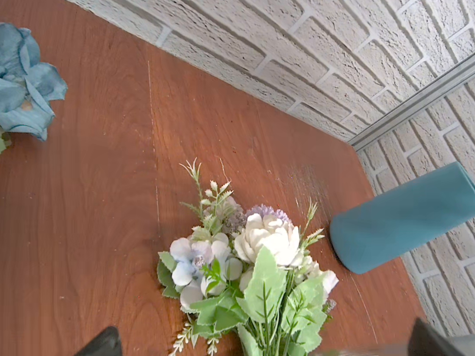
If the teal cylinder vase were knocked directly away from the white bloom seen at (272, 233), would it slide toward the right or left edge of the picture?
right
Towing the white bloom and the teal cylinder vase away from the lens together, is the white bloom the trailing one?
yes
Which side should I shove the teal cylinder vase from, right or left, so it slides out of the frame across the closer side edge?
left
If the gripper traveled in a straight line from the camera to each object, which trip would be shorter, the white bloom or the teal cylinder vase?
the white bloom
